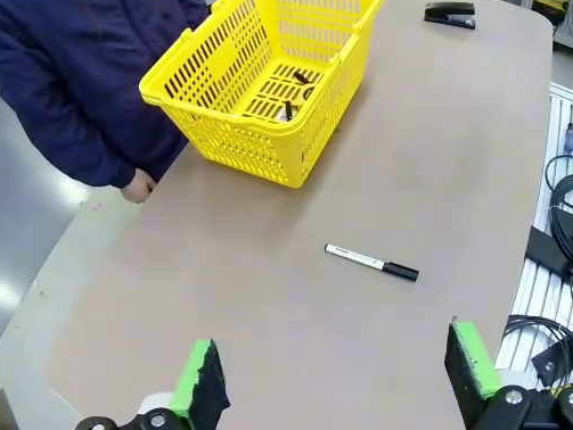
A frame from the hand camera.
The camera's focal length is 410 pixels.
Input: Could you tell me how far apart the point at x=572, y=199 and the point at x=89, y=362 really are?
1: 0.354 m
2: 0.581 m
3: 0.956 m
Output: 3
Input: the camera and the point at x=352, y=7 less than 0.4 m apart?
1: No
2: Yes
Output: 1
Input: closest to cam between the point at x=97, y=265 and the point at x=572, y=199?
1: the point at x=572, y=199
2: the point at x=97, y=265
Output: 1
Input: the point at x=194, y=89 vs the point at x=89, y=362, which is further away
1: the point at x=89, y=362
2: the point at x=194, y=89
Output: 2
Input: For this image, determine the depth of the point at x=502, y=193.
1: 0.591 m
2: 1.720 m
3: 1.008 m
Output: 1
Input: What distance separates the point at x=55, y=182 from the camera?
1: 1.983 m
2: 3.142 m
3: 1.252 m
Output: 1
